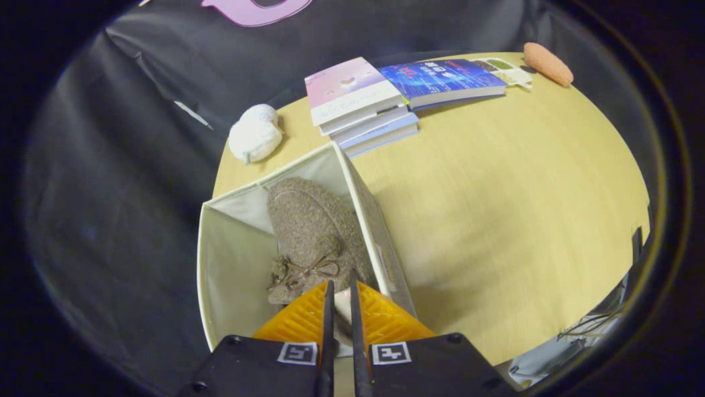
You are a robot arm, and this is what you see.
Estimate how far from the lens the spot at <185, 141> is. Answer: 58.9 cm.
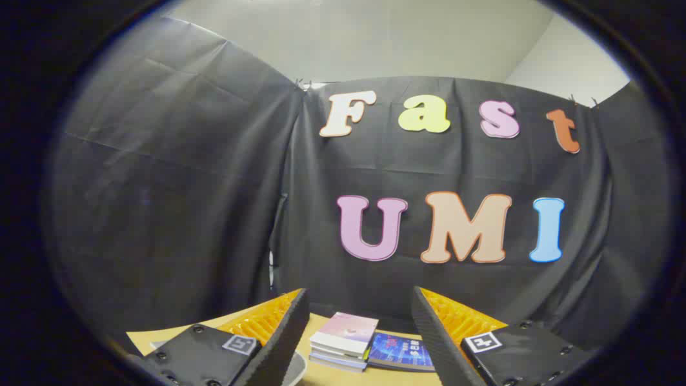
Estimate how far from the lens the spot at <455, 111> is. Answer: 79.4 cm.
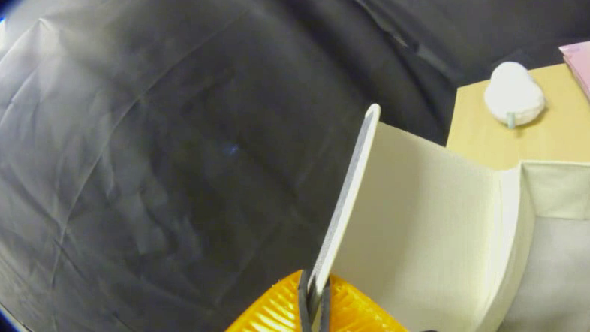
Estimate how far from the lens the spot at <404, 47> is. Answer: 66.2 cm.
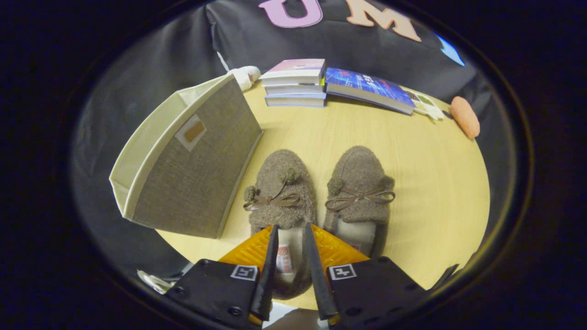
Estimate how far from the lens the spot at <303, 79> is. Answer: 29.2 cm.
